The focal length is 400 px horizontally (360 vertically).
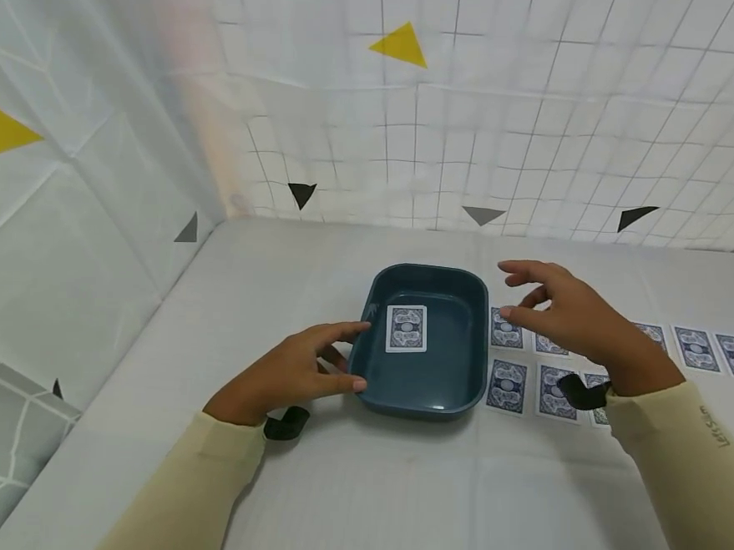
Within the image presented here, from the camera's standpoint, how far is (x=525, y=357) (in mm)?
533

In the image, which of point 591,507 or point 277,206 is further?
point 277,206

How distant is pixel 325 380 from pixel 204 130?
45.6 centimetres

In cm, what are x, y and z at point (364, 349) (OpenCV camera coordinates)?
(-0.3, 11.4, 55.5)

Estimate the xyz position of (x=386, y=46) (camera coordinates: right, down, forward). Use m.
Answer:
(0.025, -0.311, 0.493)

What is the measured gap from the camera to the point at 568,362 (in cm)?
52.2

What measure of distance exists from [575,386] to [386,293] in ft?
1.006

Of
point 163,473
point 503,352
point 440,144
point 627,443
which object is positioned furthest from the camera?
point 440,144

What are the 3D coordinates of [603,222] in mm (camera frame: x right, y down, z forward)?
(422, -105, 666)

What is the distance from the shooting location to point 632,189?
60.3 cm

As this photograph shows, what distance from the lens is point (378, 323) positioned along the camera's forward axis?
22.93 inches

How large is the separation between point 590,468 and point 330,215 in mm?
592

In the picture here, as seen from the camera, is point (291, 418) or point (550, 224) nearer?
point (291, 418)

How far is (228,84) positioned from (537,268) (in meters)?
0.499

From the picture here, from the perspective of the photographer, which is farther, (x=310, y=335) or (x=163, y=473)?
(x=310, y=335)

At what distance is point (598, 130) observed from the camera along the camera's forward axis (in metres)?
0.539

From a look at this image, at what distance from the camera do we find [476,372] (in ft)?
1.664

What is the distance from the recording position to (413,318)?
587mm

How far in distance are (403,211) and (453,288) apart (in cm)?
19.4

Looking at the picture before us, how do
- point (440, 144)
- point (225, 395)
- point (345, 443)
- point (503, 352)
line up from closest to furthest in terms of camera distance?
point (225, 395) < point (345, 443) < point (503, 352) < point (440, 144)

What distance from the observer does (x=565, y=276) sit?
38.2 centimetres

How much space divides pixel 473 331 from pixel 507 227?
10.37 inches

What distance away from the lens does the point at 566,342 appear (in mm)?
364
